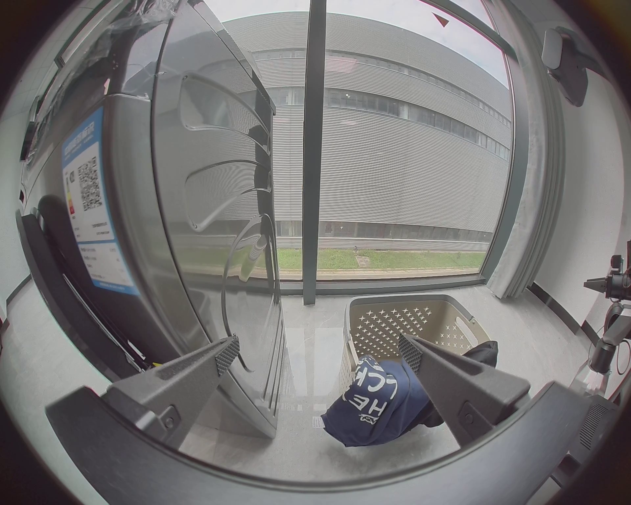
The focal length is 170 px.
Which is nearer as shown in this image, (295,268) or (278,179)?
(278,179)

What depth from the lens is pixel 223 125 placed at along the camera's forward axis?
0.467 feet

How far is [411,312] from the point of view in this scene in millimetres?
492

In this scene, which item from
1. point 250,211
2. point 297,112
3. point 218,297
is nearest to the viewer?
point 218,297

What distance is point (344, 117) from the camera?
2.190 ft

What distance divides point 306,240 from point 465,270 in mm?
1330

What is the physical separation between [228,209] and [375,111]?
873mm

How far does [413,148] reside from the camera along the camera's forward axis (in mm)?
735

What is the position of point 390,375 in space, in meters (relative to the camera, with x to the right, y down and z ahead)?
(0.134, 0.223, 0.257)

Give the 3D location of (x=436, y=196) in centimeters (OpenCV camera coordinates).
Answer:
(70.3, -33.2, 85.4)

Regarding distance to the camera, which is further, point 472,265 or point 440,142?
point 472,265

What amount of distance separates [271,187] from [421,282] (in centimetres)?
111.0

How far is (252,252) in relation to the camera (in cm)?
27.3

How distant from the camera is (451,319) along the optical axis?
44.3 cm

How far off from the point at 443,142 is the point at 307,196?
834 millimetres

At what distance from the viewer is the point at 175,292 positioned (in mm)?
98

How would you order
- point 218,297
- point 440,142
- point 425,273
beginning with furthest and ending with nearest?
1. point 425,273
2. point 440,142
3. point 218,297

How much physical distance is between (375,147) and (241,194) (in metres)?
0.784

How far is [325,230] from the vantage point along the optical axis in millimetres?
918

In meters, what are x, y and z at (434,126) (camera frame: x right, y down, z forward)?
(0.629, -0.681, 0.674)

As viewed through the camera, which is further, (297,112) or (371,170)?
(371,170)

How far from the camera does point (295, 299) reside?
37.74 inches

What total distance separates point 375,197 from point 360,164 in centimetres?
18.9
